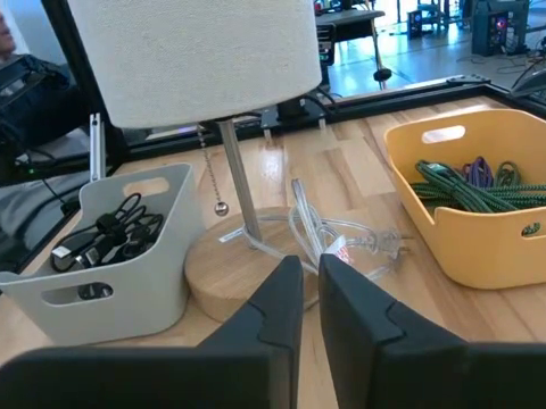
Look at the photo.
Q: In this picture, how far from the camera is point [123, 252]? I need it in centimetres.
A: I'd say 35.6 cm.
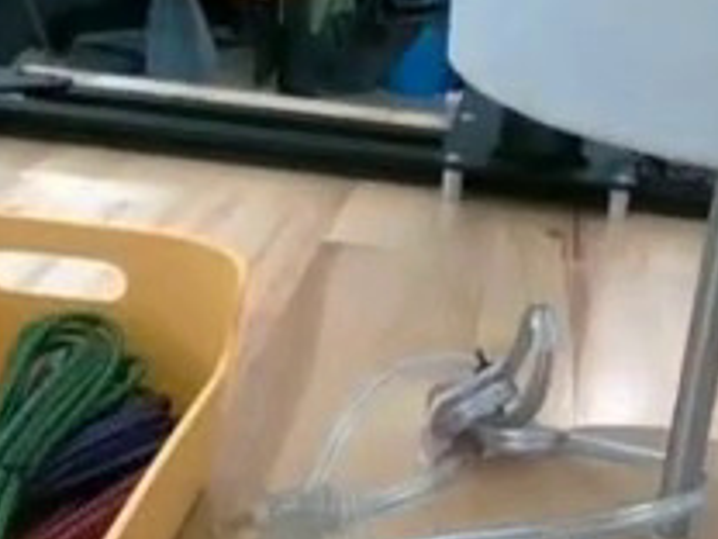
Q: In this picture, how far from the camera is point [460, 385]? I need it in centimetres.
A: I'd say 37.8 cm.
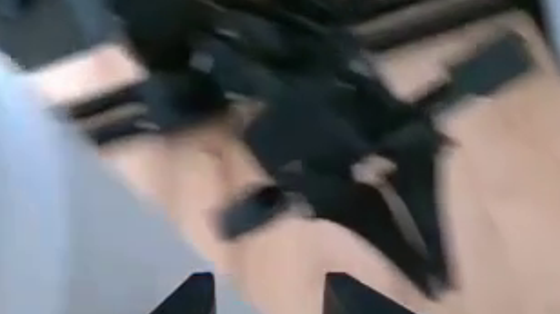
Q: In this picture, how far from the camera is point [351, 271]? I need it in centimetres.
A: I'd say 51.9 cm.
